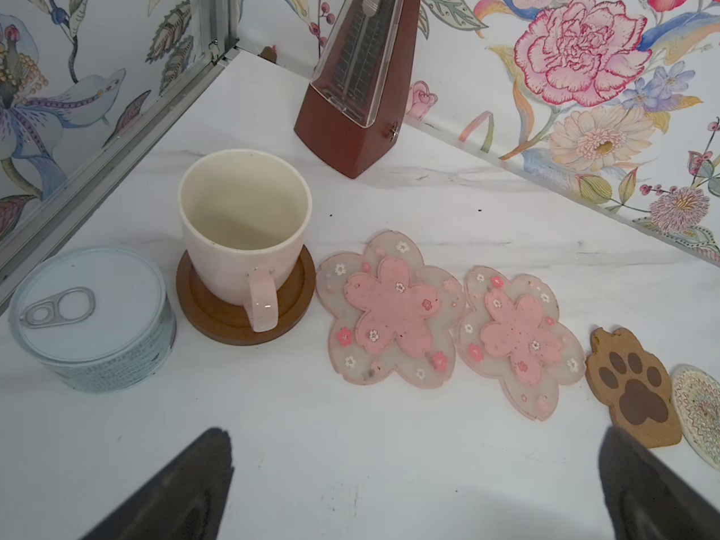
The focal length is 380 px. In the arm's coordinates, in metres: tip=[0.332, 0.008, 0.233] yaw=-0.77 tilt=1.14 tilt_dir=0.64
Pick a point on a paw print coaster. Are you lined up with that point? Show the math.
Paw print coaster: pixel (636, 386)
Where the gripper would land if it went straight down: (302, 514)
Error right in the picture ~ 0.341 m
Error up in the picture ~ 0.112 m
Picture right, in the arm's axes = (cos(yaw), sin(yaw)) = (cos(-0.77), sin(-0.77)) = (0.718, -0.696)
Picture up, in the arm's axes = (-sin(yaw), cos(yaw)) = (0.696, 0.718)
Move = error right * picture right + error up * picture up = 0.341 * (0.718, -0.696) + 0.112 * (0.696, 0.718) = (0.323, -0.157) m
Target = tip + move = (0.332, 0.008) + (0.323, -0.157) = (0.655, -0.149) m
Distance to move = sqrt(0.323**2 + (-0.157)**2) = 0.359 m
Lined up (within 0.02 m)? 0.359 >= 0.02, so no
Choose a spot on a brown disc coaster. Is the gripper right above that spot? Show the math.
Brown disc coaster: pixel (207, 322)
Where the gripper would land if it went straight down: (302, 514)
Error right in the picture ~ -0.093 m
Error up in the picture ~ 0.113 m
Picture right, in the arm's axes = (cos(yaw), sin(yaw)) = (cos(-0.77), sin(-0.77)) = (0.718, -0.696)
Picture up, in the arm's axes = (-sin(yaw), cos(yaw)) = (0.696, 0.718)
Move = error right * picture right + error up * picture up = -0.093 * (0.718, -0.696) + 0.113 * (0.696, 0.718) = (0.012, 0.146) m
Target = tip + move = (0.332, 0.008) + (0.012, 0.146) = (0.344, 0.154) m
Distance to move = sqrt(0.012**2 + 0.146**2) = 0.146 m
Lined up (within 0.02 m)? 0.146 >= 0.02, so no
